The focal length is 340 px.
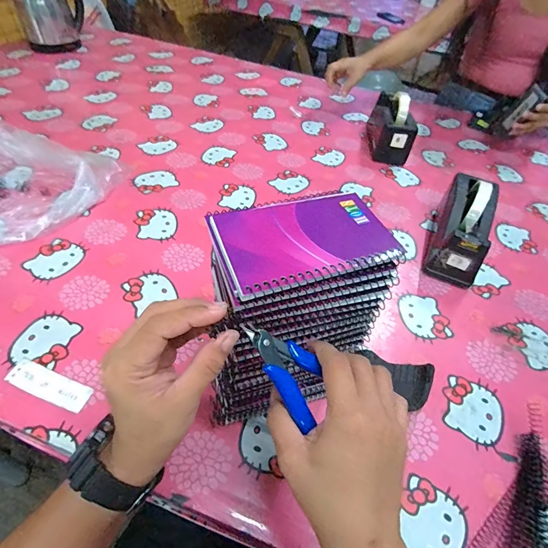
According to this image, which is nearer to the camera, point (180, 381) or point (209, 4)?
point (180, 381)

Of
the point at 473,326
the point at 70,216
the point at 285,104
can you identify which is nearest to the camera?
the point at 473,326

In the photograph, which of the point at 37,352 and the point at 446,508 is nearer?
the point at 446,508

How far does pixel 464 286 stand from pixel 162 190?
1.926 feet

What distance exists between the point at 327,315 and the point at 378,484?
4.79 inches

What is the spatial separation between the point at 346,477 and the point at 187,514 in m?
0.299

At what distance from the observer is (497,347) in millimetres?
505

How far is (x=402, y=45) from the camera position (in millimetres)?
936

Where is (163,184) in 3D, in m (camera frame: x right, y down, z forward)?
(-0.225, -0.182, 0.700)

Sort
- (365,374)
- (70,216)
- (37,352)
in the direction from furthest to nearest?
1. (70,216)
2. (37,352)
3. (365,374)

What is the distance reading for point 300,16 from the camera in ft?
6.025

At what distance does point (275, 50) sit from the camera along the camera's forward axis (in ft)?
7.002

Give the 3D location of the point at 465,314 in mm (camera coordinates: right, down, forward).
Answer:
(300, 63, 539)

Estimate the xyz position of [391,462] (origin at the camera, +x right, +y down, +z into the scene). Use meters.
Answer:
(0.073, 0.117, 0.214)

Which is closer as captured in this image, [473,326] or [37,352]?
[37,352]

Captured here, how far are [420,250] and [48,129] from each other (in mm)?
857

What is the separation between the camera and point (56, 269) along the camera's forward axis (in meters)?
0.531

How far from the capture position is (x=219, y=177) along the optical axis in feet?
2.389

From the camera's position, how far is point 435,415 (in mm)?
431

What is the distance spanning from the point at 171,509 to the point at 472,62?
1.257 m

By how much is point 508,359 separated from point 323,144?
0.617 m

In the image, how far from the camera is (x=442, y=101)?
1.085 m

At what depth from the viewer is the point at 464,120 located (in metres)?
1.048
